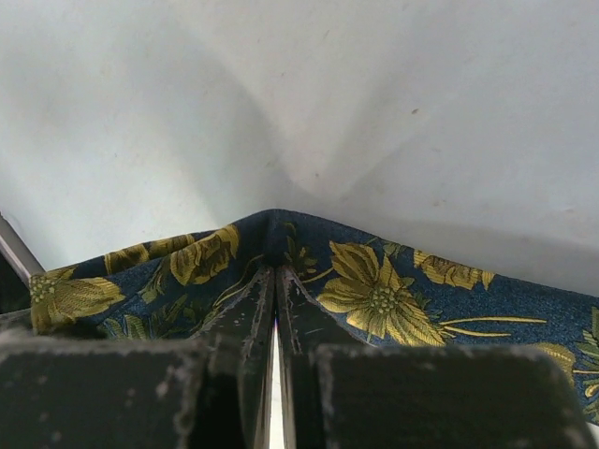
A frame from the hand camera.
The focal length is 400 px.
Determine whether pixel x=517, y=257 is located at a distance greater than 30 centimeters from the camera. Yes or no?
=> No
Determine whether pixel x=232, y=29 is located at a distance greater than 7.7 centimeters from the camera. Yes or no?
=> Yes
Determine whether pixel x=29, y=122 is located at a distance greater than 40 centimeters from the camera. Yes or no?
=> No
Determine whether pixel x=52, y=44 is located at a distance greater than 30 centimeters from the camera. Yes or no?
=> No
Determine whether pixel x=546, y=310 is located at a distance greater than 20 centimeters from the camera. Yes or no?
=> No
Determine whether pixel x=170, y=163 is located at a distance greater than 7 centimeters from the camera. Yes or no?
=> Yes
